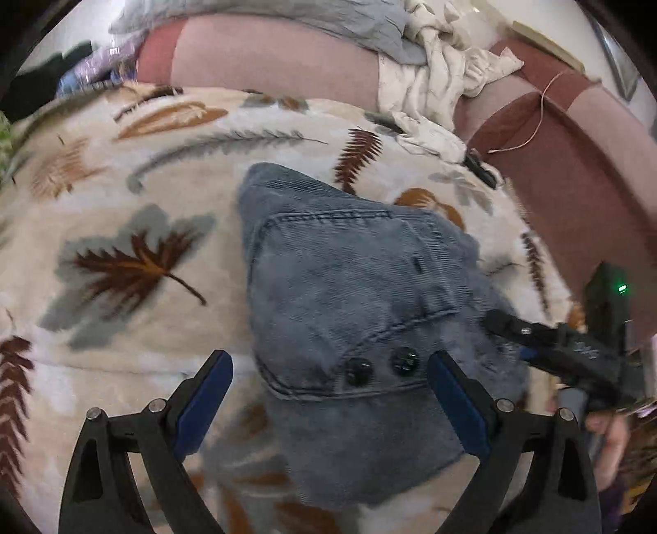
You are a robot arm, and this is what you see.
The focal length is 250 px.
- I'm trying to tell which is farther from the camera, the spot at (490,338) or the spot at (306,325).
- The spot at (490,338).
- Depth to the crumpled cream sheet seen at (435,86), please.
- 38.8cm.
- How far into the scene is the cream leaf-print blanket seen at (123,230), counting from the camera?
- 15.8cm.
